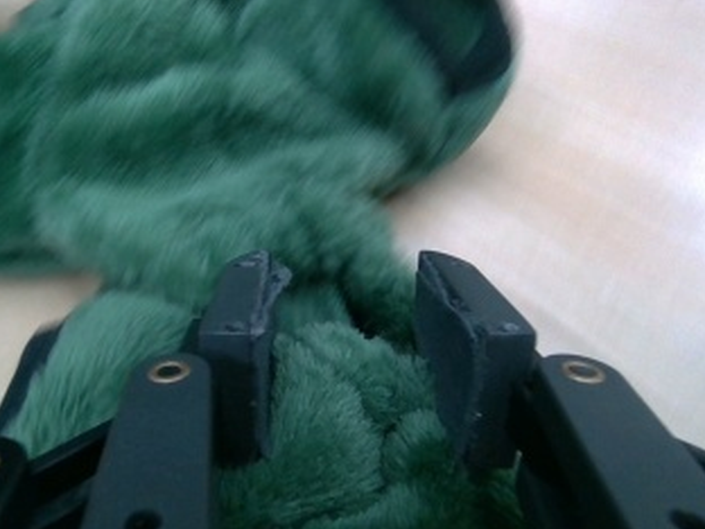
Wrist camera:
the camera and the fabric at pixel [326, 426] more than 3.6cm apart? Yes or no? Yes
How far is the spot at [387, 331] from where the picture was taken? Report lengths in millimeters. ~118mm
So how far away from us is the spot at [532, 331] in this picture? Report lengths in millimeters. ~75mm
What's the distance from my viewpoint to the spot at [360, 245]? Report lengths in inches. ~4.8in
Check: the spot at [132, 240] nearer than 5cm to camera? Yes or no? No
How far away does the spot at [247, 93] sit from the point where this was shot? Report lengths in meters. ~0.141m
